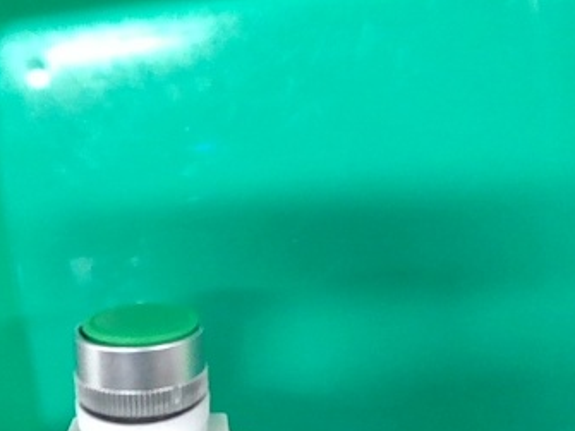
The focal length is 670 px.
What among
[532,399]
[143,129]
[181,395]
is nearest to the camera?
[181,395]

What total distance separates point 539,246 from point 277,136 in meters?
0.08

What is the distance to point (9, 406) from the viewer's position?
0.17 m

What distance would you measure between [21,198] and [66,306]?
33mm

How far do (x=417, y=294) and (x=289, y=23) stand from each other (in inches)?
3.22

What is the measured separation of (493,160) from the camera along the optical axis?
188 millimetres

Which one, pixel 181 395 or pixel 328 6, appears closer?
pixel 181 395

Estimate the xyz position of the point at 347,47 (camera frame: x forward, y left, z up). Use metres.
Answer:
(0.180, -0.015, 0.044)

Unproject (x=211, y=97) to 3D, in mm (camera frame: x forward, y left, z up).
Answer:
(178, 21, 32)

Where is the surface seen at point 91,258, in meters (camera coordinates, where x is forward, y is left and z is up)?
(0.181, 0.055, -0.012)

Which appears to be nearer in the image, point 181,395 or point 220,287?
point 181,395

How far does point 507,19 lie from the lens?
183mm

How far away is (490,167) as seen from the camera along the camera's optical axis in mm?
189

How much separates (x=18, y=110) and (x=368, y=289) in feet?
0.35

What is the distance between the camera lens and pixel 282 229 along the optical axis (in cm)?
18.6

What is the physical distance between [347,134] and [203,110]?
0.128ft

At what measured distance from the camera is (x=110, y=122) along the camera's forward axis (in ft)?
0.58

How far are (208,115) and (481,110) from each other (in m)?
0.07

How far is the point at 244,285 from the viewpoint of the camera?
18.7 centimetres

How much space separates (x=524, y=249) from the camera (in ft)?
0.63

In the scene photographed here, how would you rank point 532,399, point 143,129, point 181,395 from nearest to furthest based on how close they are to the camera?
point 181,395
point 143,129
point 532,399

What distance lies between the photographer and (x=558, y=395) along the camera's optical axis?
7.88 inches
